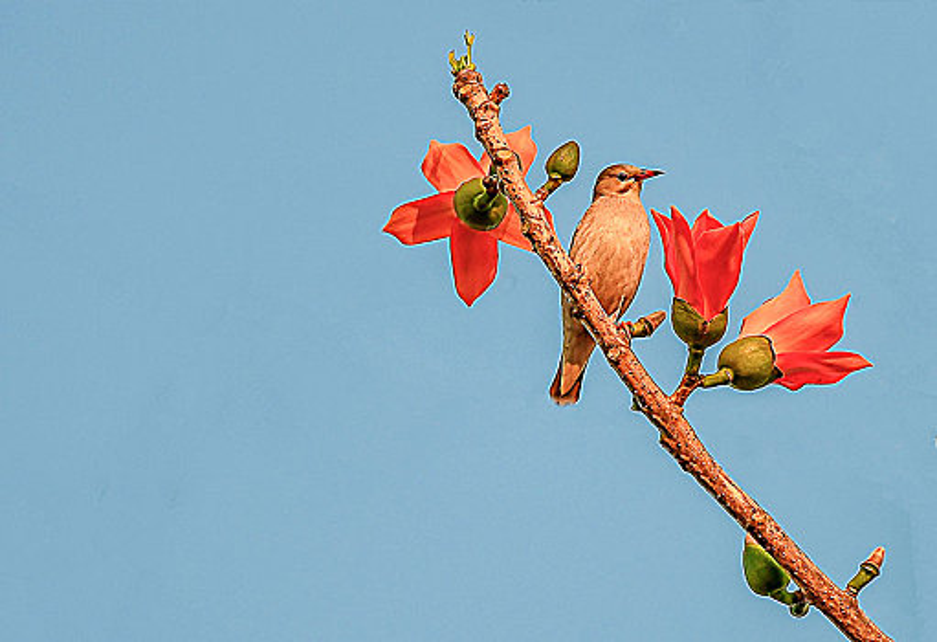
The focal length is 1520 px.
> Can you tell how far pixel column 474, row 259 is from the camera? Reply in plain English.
Pixel column 474, row 259 lies at roughly 117.4 cm from the camera.
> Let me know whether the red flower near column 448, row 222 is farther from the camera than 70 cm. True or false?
True.
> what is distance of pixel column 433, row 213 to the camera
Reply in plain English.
From where the picture was taken, pixel column 433, row 213 is about 117.4 cm away.
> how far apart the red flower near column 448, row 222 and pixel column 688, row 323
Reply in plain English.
Going straight from the red flower near column 448, row 222 to pixel column 688, row 323 covers 20.1 cm.
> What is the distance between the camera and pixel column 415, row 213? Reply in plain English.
Pixel column 415, row 213 sits 116.5 cm from the camera.
